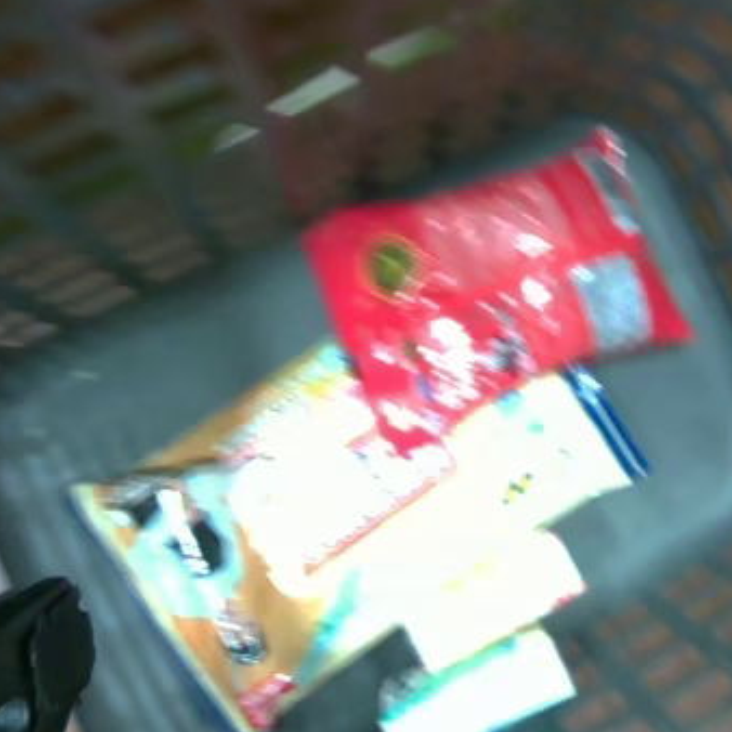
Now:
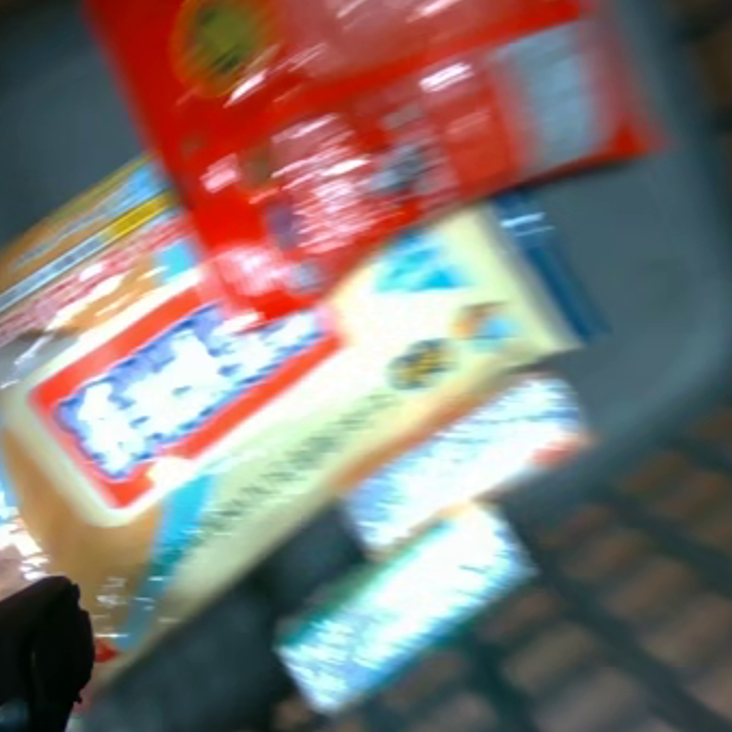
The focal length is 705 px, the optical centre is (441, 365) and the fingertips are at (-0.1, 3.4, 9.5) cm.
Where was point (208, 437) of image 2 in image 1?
[366, 534]
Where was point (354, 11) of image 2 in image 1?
[477, 248]
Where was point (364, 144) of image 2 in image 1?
[479, 333]
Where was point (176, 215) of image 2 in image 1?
[351, 380]
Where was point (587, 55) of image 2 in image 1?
[641, 272]
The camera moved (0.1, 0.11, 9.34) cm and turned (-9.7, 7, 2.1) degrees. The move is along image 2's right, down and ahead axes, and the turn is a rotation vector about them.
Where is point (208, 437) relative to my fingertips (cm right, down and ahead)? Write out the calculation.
Same point in image 1: (366, 534)
Lens distortion: small
With the camera's turn undone = (366, 534) rotated by (9.7, -7, -2.1) degrees = (284, 418)
Disparity in x = 284 − 208 = 76 px
Pixels from centre = 284 − 441 = -157 px
Depth = (focal length × move right − pixels from centre × move ahead) ÷ disparity = (705 × 0.1 − (-157) × 9.34) ÷ 76 = (70.5 − (-1466.38)) ÷ 76 = 1536.88 ÷ 76 = 20.2 cm
Right of the camera = (x − centre x) × depth ÷ focal length = (208 − 441) × 20.2 ÷ 705 = -6.7 cm
Down from the camera = (y − centre y) × depth ÷ focal length = (437 − 365) × 20.2 ÷ 705 = 2.1 cm
Offset = (right, down, depth) − fingertips = (-6.7, 2.1, 20.2) − (-0.1, 3.4, 9.5) = (-6.6, -1.3, 10.7) cm
Between the fingers? no
